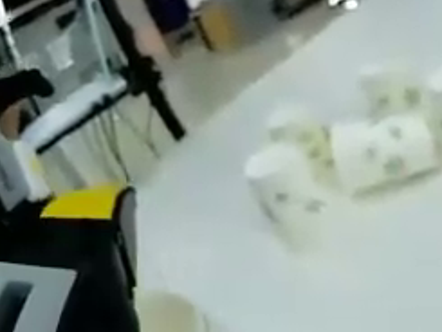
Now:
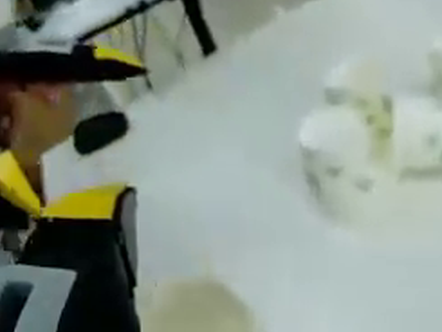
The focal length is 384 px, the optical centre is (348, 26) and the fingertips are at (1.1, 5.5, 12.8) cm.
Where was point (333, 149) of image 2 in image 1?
[277, 177]
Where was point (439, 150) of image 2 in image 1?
[380, 162]
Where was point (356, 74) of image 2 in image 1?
[296, 113]
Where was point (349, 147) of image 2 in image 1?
[292, 173]
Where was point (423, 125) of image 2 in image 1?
[360, 142]
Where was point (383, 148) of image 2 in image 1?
[333, 175]
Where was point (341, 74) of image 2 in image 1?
[281, 115]
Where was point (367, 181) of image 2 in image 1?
[315, 202]
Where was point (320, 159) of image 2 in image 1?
[267, 188]
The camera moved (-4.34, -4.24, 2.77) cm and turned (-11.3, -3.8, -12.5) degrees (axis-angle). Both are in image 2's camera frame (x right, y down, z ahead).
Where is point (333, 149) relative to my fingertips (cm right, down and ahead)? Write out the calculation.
Match in image 1: (277, 177)
Lens distortion: large, but it mostly cancels out here
Corrected for the turn = (277, 177) rotated by (11.3, 3.8, 12.5) degrees = (285, 79)
Disparity in y = 79 - 149 = -70 px
Pixels from centre = 79 - 26 = 53 px
Depth = (focal length * move down - pixels from centre * move ahead) / disparity = (384 * (-4.24) - 53 * 2.77) / (-70) = (-1628.16 - 146.81) / (-70) = -1774.97 / (-70) = 25.4 cm
Right of the camera: about -1.0 cm
Down from the camera: about 8.4 cm
Offset = (right, down, depth) - fingertips = (-1.0, 8.4, 25.4) - (1.1, 5.5, 12.8) = (-2.1, 2.9, 12.6) cm
Between the fingers? no
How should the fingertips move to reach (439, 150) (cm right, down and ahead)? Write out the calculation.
Match in image 1: (380, 162)
Lens distortion: small
Corrected for the turn = (380, 162) rotated by (11.3, 3.8, 12.5) degrees = (383, 89)
Disparity in y = 89 - 150 = -61 px
Pixels from centre = 89 - 26 = 63 px
Depth = (focal length * move down - pixels from centre * move ahead) / disparity = (384 * (-4.24) - 63 * 2.77) / (-61) = (-1628.16 - 174.51) / (-61) = -1802.67 / (-61) = 29.6 cm
Right of the camera: about 7.4 cm
Down from the camera: about 10.1 cm
Offset = (right, down, depth) - fingertips = (7.4, 10.1, 29.6) - (1.1, 5.5, 12.8) = (6.3, 4.6, 16.8) cm
Between the fingers? no
